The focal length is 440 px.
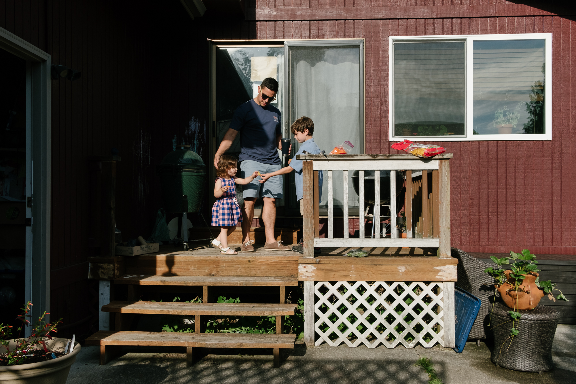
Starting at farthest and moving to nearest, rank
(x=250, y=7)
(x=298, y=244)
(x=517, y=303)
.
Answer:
(x=250, y=7) > (x=298, y=244) > (x=517, y=303)

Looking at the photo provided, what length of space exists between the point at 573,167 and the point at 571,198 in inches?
14.4

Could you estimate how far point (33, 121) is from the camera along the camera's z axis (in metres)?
3.21

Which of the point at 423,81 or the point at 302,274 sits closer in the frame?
the point at 302,274

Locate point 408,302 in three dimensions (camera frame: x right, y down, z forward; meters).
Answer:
(1.11, 1.02, 4.09)

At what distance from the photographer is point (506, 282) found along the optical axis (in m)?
3.34

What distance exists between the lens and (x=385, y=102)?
5.29 meters

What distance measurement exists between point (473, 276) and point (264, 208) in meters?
1.93

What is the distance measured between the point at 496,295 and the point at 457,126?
237 cm

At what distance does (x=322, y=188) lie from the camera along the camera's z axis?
5355 millimetres

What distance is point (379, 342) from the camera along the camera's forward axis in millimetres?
3578

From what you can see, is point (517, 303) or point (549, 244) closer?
point (517, 303)

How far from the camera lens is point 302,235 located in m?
4.59

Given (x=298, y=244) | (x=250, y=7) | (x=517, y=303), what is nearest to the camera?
(x=517, y=303)

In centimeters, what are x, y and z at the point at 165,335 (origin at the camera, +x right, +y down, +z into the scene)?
(-92, 107, 331)

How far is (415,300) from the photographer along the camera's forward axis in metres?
3.63

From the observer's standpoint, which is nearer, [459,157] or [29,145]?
[29,145]

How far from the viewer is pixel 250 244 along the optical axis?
13.8 feet

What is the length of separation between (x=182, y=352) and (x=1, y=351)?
139 cm

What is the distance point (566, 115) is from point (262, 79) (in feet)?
11.7

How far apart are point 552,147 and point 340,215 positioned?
8.40ft

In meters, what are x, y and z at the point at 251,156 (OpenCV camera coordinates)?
(-0.36, -0.34, 4.32)

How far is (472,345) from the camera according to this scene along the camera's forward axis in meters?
3.66
